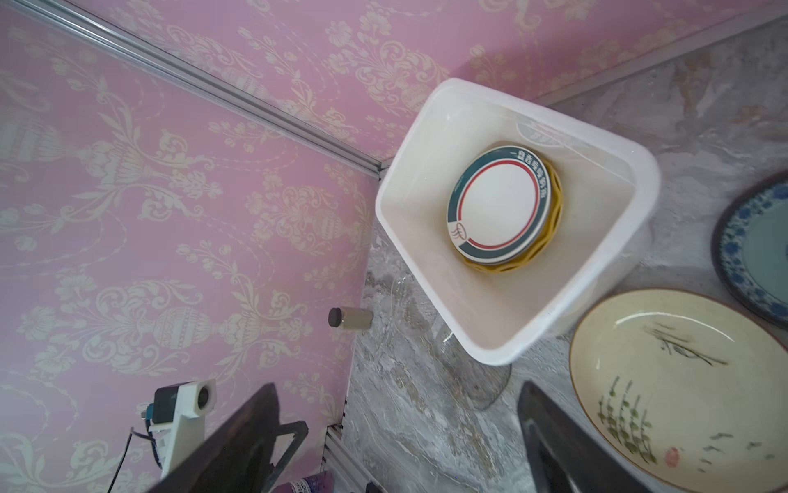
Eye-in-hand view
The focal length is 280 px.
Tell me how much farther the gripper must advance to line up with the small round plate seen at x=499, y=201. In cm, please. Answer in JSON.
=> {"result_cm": 37.0}
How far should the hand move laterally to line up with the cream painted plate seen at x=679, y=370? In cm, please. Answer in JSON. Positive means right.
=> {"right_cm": 30.5}
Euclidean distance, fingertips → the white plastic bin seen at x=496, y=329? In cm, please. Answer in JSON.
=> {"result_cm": 27.3}
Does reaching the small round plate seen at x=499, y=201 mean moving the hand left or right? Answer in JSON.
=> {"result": "right"}
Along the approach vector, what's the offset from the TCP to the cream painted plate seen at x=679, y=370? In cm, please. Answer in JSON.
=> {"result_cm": 14.0}
